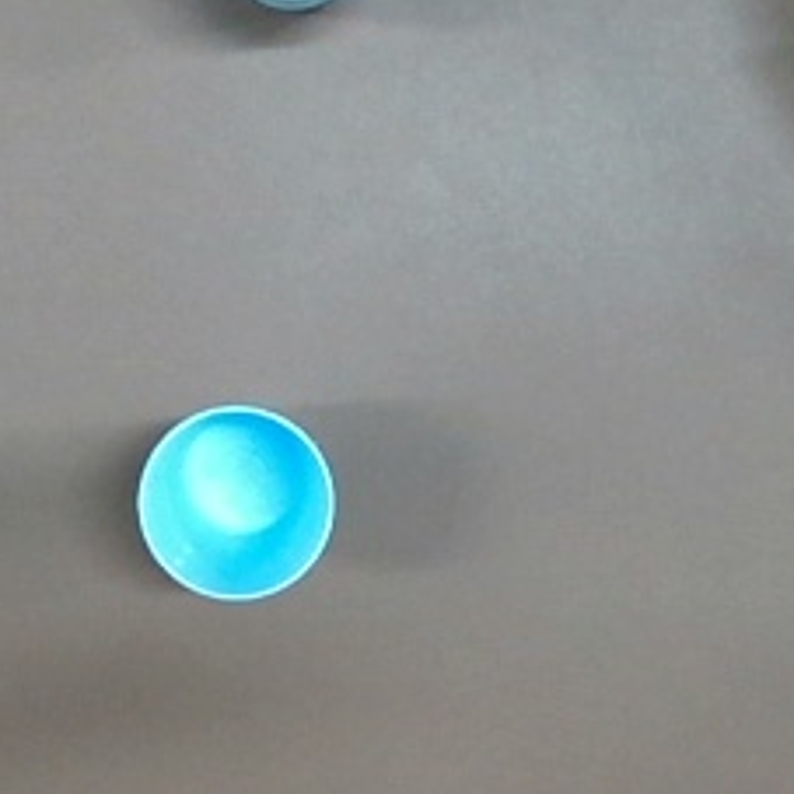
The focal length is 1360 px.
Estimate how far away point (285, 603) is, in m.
0.616
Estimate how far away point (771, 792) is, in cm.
62.8
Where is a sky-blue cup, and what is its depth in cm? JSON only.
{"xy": [232, 494], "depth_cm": 60.3}
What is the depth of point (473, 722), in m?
0.625
